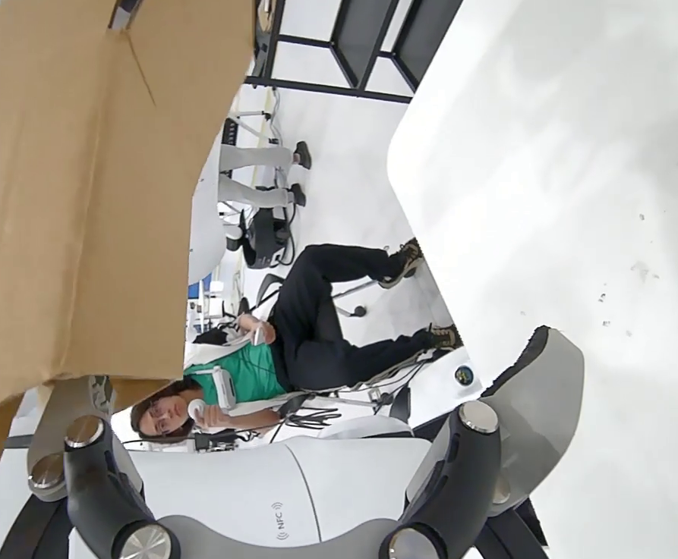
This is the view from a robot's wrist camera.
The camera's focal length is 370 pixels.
Q1. Tell me how far into the scene the table at [590, 142] sits, measured from the camera. Measure in inches. No need to be exact. Number only.
A1. 12

Q2. i need the depth for point [409, 290]
Measure in inches. No need to be exact. Number only.
A2. 63

Q3. Can you tell how far point [308, 31] is from the camera in inches? No need to be exact. Number only.
A3. 88

